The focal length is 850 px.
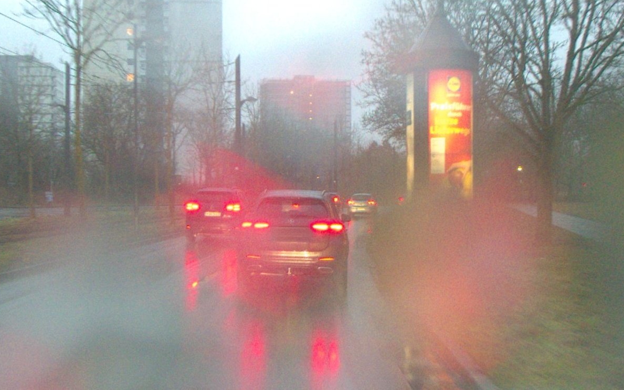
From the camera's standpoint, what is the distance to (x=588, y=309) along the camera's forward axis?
405 inches

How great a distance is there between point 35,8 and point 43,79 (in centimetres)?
2387

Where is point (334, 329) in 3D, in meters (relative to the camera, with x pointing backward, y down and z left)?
(-13.10, 1.98, -0.35)

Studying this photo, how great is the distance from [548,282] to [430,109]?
5989 millimetres

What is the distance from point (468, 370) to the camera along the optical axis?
7.78 metres

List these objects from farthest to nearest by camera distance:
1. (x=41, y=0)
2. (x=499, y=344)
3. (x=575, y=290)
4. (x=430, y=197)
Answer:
(x=41, y=0) > (x=430, y=197) > (x=575, y=290) > (x=499, y=344)

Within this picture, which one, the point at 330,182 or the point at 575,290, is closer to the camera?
the point at 575,290

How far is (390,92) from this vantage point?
21468mm

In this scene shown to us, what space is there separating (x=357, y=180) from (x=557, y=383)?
260 inches

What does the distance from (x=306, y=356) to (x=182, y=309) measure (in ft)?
6.60

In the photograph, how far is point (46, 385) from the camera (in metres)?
6.99

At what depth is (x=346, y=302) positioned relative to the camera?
13.0 m

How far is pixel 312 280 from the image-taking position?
13116 mm

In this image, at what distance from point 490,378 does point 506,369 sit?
37 cm

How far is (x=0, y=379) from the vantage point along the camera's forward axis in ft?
22.8

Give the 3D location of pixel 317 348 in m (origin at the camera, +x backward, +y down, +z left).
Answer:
(-13.00, 2.24, -0.08)

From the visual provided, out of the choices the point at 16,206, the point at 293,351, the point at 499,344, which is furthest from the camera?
the point at 16,206

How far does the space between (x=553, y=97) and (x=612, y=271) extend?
414 inches

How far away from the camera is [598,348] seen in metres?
8.15

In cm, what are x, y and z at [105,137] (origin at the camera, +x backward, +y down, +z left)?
(-5234, -342, 1286)

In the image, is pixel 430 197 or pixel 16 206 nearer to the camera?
pixel 430 197

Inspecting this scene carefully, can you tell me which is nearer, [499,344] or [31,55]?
[499,344]

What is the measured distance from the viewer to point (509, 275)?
14.2m
